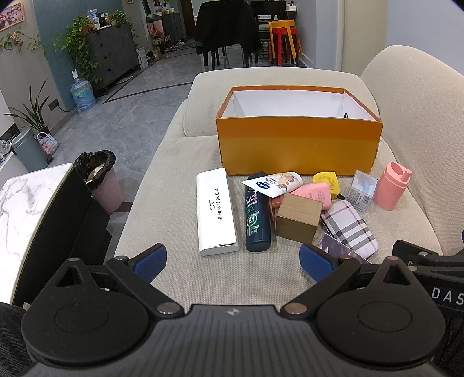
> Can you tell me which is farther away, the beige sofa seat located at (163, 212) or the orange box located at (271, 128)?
The beige sofa seat.
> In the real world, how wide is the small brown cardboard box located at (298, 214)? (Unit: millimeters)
55 millimeters.
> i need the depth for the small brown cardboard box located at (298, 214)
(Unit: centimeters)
27.2 centimeters.
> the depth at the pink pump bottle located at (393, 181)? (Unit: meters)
0.277 meters.
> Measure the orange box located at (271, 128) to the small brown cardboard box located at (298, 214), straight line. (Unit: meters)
0.142 meters.
